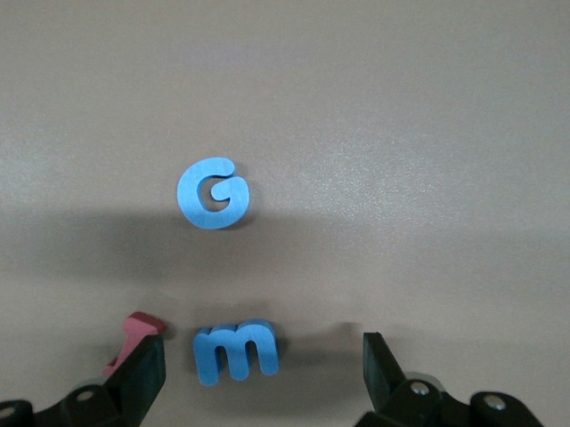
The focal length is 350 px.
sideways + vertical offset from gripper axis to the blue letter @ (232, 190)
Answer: 0.013 m left, 0.071 m up
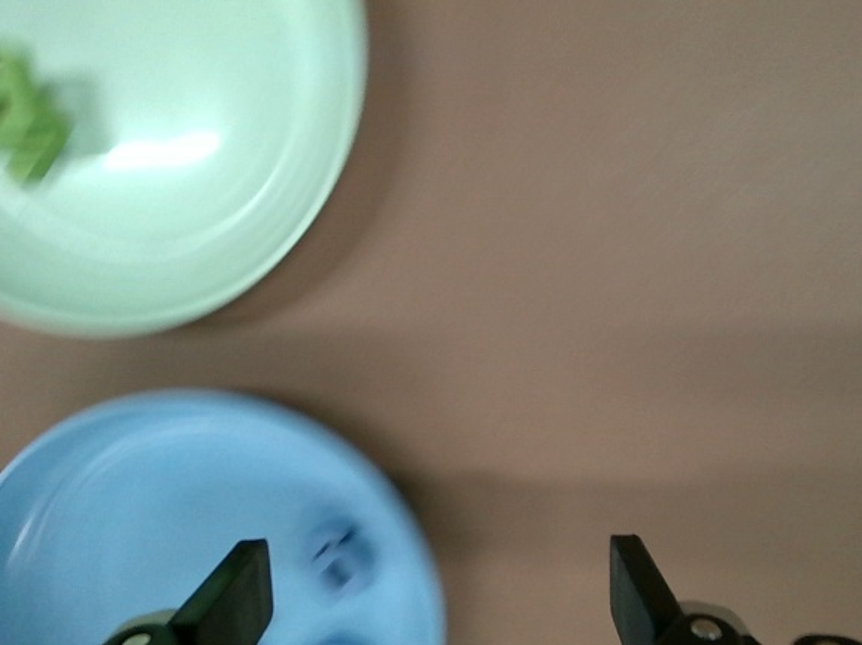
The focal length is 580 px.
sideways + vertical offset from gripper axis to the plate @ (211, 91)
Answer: 0.097 m left, 0.149 m up
